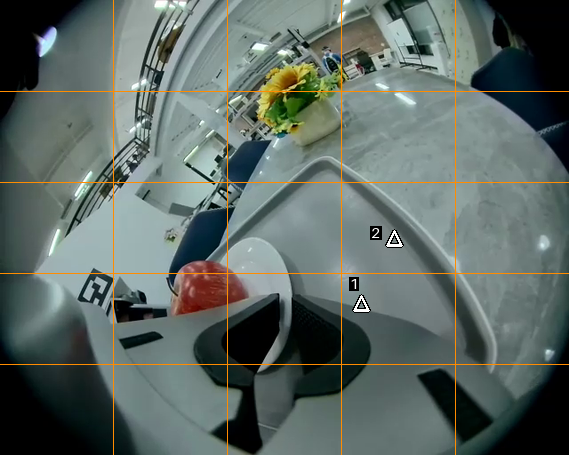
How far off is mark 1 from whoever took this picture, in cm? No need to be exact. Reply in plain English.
The image puts mark 1 at a depth of 8 cm.

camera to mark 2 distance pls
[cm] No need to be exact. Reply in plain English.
Seen from the camera, mark 2 lies at a depth of 9 cm.

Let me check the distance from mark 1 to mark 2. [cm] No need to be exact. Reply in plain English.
The distance of mark 1 from mark 2 is about 6 cm.

